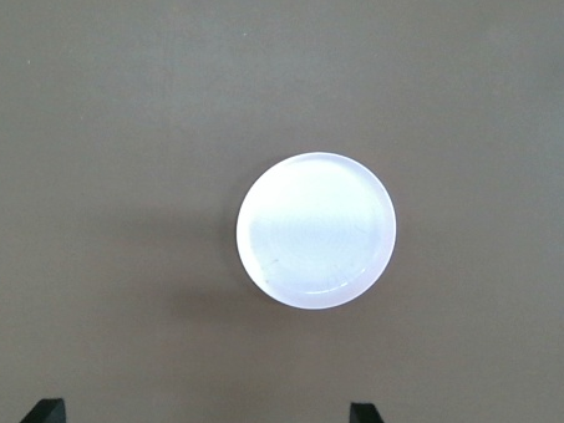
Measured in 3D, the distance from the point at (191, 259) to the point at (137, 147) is 14.5 centimetres.
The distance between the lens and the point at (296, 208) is 56.6 centimetres.
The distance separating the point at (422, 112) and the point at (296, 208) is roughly 18.0 centimetres.
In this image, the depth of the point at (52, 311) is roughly 56.2 centimetres.
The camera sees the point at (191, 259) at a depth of 57.0 centimetres.
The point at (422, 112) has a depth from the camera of 57.2 centimetres.
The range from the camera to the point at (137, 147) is 54.5 centimetres.
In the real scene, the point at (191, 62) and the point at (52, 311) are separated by 33.9 centimetres, point to point.
